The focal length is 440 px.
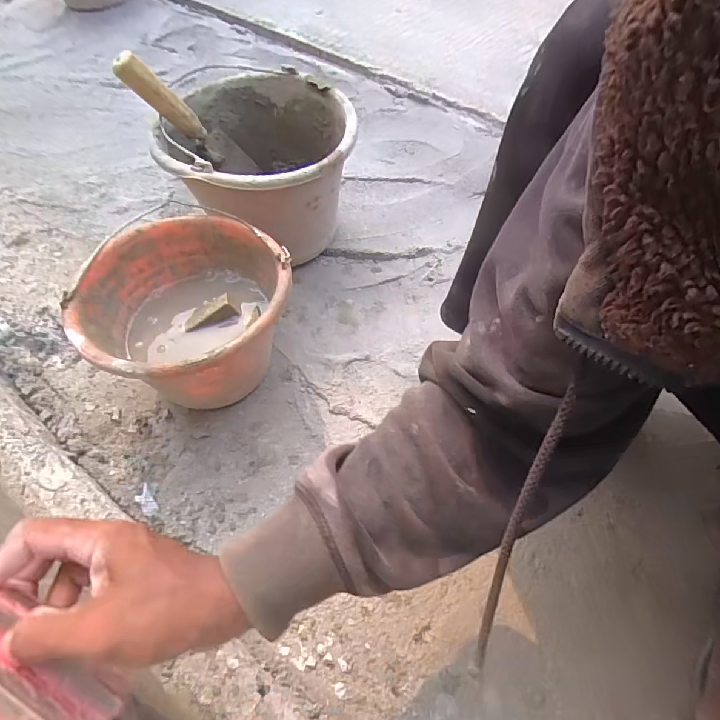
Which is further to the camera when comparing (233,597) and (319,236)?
(319,236)

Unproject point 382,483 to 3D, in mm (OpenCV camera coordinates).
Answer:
(14, 79, 279)

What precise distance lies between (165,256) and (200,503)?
32.1 centimetres

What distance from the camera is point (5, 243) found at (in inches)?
29.97

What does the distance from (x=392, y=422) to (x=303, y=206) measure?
1.357 feet

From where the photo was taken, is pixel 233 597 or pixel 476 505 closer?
pixel 233 597

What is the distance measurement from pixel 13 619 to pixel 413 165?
34.50 inches

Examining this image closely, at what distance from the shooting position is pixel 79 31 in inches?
48.63

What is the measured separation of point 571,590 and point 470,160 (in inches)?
30.02

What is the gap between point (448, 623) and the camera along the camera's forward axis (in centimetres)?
45.3

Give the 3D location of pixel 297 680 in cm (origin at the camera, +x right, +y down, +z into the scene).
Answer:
(-6.0, 30.6, 41.6)

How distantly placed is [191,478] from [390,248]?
469mm

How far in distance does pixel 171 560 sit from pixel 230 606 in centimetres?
4.2

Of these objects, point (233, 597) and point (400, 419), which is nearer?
point (233, 597)

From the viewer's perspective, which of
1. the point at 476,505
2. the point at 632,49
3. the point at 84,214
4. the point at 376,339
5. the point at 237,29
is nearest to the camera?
the point at 632,49

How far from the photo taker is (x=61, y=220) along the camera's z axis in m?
0.795

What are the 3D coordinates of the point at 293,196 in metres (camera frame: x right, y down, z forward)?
(-0.089, -0.216, 0.576)

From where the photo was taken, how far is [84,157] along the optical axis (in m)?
0.896

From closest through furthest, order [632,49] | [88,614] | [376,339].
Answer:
[632,49]
[88,614]
[376,339]

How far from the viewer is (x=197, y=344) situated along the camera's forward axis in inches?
21.62

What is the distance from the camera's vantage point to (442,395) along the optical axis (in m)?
0.299

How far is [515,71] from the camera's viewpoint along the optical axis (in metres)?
1.036

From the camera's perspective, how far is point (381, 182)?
84.7 centimetres
